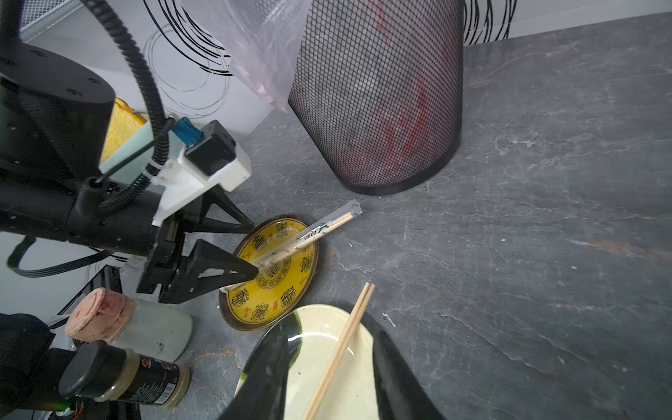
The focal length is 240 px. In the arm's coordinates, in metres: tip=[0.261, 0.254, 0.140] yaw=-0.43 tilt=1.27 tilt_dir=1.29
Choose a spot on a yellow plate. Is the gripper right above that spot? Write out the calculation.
Yellow plate: pixel (253, 305)
Where the gripper would land: (405, 395)
Error right in the image ≈ -0.166 m
Error up in the image ≈ 0.092 m
Image right, in the arm's axes = (cos(yaw), sin(yaw)) = (cos(-0.43), sin(-0.43)) = (0.909, -0.417)
Image up, in the arm's axes = (-sin(yaw), cos(yaw)) = (0.417, 0.909)
Move = error right × image right + error up × image up = -0.166 × (0.909, -0.417) + 0.092 × (0.417, 0.909) = (-0.113, 0.153) m
Goal = tip + move = (0.261, 0.254) + (-0.113, 0.153) = (0.148, 0.407) m
Length of the move = √((-0.113)² + 0.153²) = 0.190 m
Lined up (within 0.02 m)? 0.190 ≥ 0.02, so no
